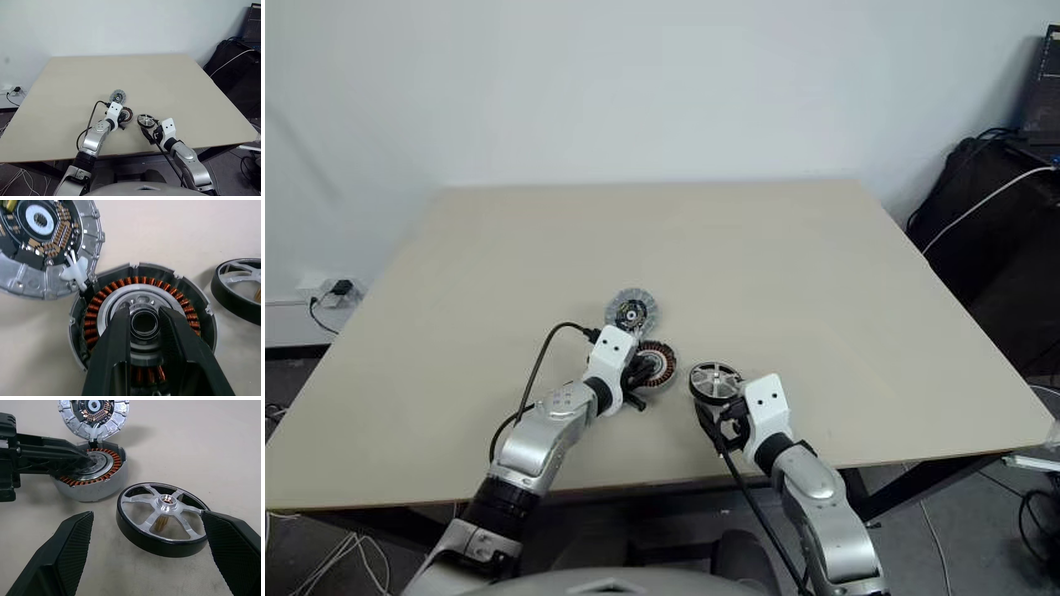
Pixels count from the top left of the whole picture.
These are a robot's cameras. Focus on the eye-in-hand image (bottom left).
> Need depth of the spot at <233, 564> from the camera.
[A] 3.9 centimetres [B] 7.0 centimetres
[B] 7.0 centimetres
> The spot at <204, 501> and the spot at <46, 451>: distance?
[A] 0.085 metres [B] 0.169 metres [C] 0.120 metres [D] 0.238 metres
[B] 0.169 metres
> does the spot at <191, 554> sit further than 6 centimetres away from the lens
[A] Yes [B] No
[A] Yes
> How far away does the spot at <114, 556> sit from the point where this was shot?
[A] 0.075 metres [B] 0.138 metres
[B] 0.138 metres
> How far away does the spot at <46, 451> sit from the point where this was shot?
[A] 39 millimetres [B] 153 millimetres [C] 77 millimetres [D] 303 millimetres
[B] 153 millimetres
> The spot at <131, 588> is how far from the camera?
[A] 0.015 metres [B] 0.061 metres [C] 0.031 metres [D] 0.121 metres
[D] 0.121 metres
